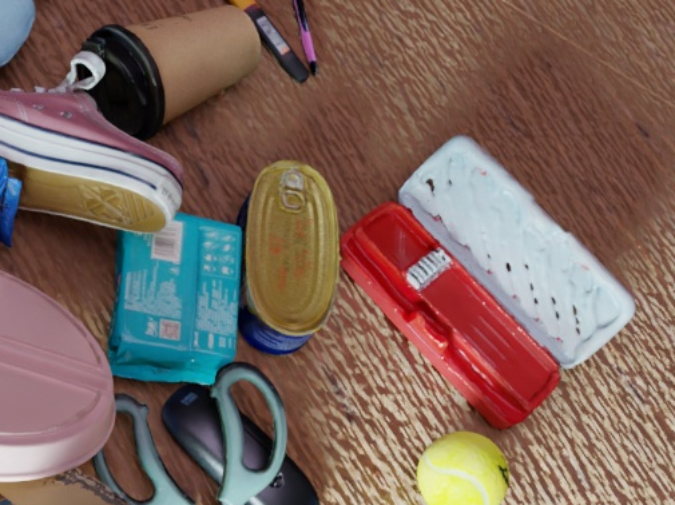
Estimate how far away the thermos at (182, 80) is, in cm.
96.9
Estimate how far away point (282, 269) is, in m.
0.915
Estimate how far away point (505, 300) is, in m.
0.939
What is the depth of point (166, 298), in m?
0.878
